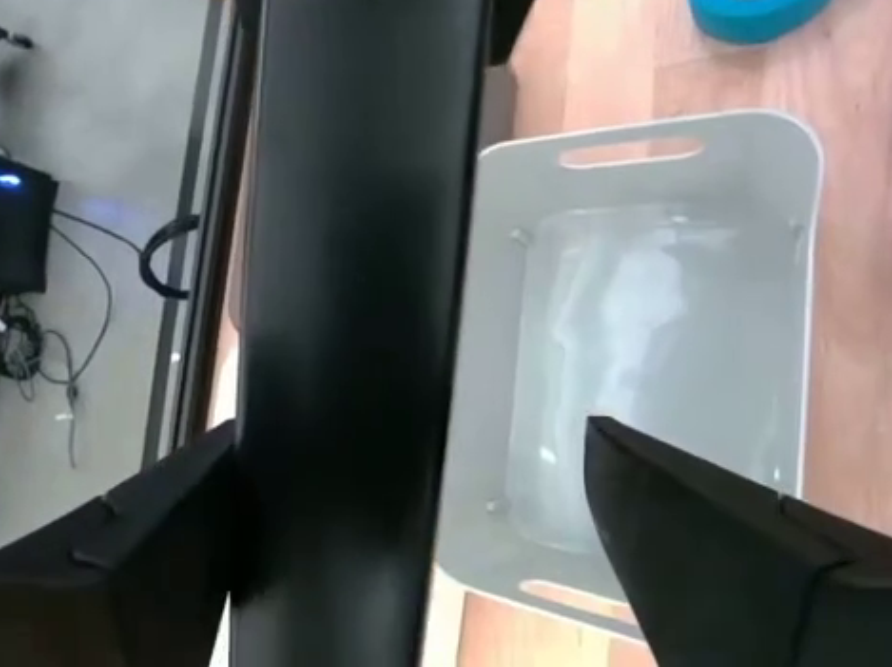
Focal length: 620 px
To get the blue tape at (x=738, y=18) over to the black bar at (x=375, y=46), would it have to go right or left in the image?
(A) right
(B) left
B
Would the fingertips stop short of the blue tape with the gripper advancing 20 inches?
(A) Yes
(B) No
B
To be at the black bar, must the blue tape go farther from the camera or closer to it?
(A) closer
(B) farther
A
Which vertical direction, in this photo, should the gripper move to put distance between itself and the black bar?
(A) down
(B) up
A
